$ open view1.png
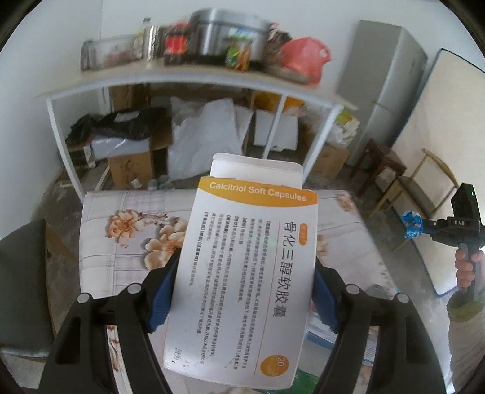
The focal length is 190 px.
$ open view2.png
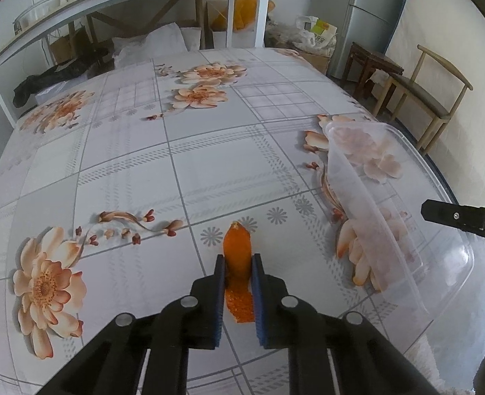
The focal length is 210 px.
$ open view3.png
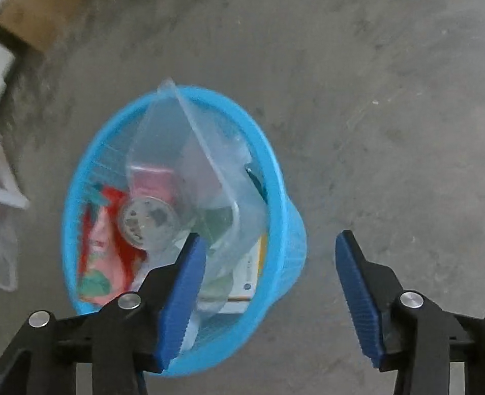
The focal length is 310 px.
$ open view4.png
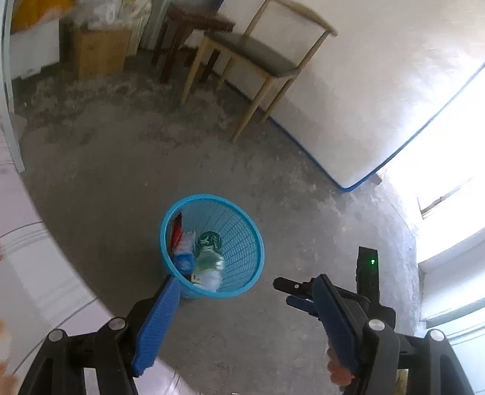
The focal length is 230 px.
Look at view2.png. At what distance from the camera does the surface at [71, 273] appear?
about 111 mm
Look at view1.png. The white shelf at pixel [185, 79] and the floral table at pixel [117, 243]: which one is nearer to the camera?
the floral table
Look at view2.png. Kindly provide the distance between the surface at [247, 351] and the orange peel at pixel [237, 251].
about 60 mm
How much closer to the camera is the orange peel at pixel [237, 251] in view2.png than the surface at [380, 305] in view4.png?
104 mm
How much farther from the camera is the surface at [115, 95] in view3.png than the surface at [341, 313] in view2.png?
577 mm
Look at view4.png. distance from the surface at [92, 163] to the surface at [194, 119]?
about 535 mm
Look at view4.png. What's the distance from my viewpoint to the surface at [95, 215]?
about 604 mm
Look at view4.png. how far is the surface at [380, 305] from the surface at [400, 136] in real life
about 1126 mm
